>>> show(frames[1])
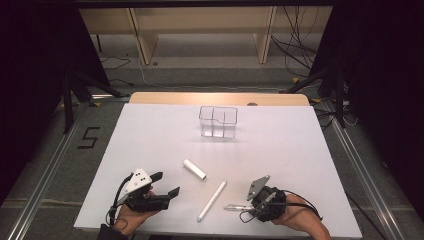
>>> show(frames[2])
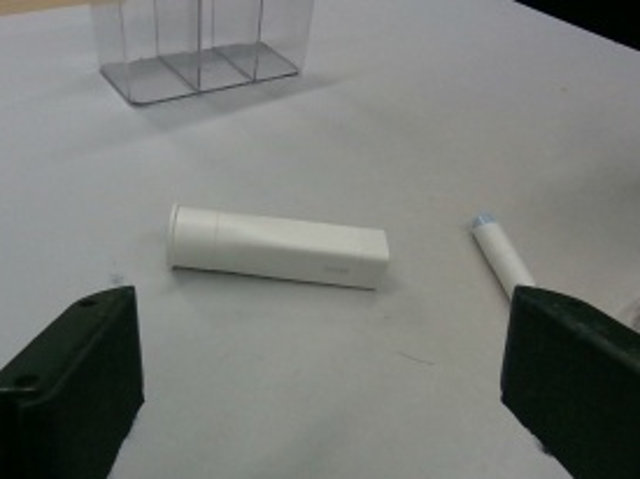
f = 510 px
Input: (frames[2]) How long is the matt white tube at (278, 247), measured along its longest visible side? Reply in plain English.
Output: The length of the matt white tube at (278, 247) is about 0.087 meters.
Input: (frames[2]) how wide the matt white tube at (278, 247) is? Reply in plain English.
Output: For the matt white tube at (278, 247), the width is 0.024 meters.
